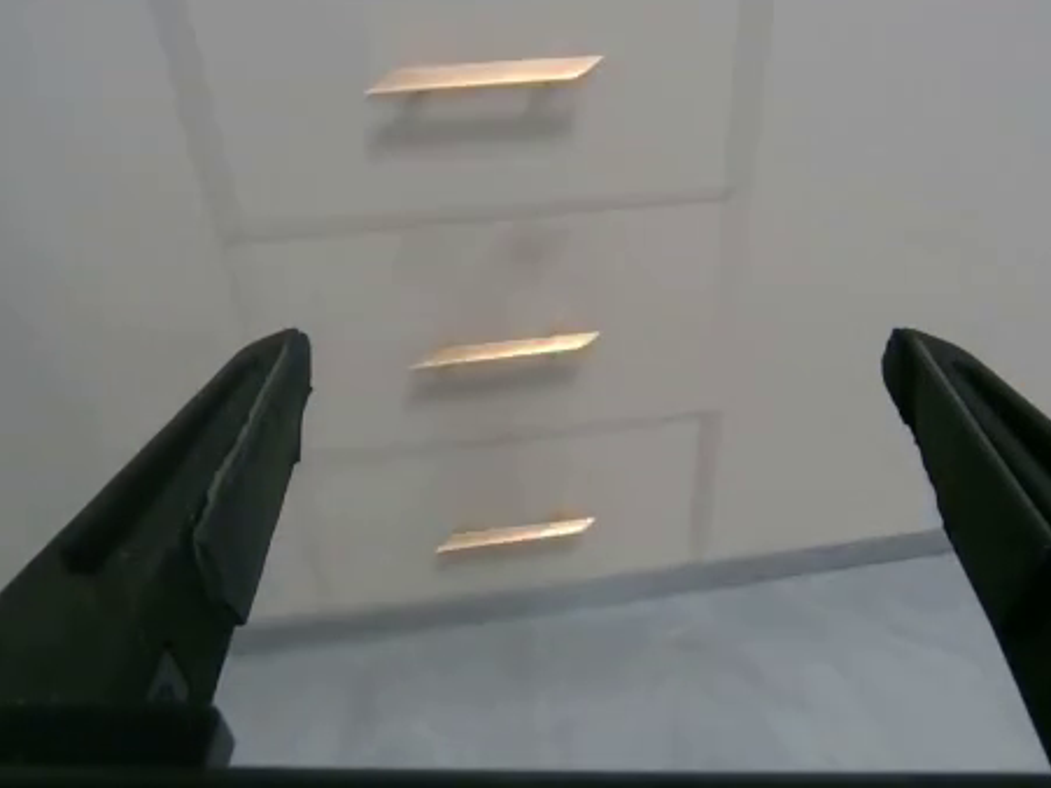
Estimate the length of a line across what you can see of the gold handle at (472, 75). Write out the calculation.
Actual size: about 16.6 cm
Opposite edges: (375, 82), (594, 68)
Apparent size = sqrt((594 - 375)^2 + (82 - 68)^2) = 219 px
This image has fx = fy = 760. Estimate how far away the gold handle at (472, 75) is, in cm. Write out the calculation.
Depth = focal length * actual size / apparent size = 760 * 16.6 / 219 = 57.6 cm
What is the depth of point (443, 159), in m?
0.607
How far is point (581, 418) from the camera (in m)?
0.777
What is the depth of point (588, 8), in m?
0.567
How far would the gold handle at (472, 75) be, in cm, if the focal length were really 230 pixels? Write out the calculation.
Depth = focal length * actual size / apparent size = 230 * 16.6 / 219 = 17.4 cm
